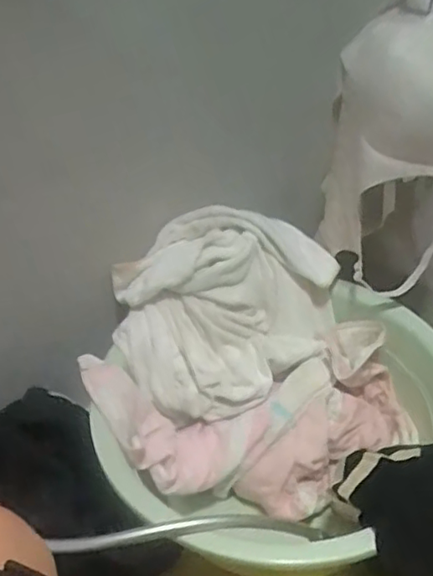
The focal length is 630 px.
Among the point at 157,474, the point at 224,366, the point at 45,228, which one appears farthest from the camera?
the point at 45,228

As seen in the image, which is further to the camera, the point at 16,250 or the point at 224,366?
the point at 16,250

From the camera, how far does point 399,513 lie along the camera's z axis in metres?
0.642

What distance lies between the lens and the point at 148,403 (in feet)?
2.670

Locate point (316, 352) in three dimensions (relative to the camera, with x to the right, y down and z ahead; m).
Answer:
(0.140, 0.092, 0.881)

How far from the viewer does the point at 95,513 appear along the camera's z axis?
70.9 centimetres

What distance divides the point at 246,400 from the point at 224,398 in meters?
0.029

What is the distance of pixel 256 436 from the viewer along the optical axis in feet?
2.663

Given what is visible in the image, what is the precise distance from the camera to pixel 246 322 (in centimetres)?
89.8

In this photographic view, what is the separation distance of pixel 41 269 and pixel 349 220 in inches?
19.89

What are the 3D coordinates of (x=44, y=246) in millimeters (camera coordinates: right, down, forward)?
(-271, -65, 993)

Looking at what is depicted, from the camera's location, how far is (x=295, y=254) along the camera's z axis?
35.57 inches

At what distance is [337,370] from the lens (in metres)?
0.847

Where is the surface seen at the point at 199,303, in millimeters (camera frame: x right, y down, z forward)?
(-23, 22, 870)

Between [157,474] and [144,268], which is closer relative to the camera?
[157,474]

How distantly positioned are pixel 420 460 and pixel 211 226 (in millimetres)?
432

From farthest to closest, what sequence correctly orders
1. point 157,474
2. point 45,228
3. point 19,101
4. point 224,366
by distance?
point 45,228
point 224,366
point 157,474
point 19,101

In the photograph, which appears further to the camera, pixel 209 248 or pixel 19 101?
pixel 209 248

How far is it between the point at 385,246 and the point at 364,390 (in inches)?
11.05

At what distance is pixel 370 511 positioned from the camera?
0.651m

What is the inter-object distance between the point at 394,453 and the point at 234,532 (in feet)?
0.622

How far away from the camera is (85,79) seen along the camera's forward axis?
1.898ft

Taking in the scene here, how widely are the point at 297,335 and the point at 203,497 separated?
0.877 feet
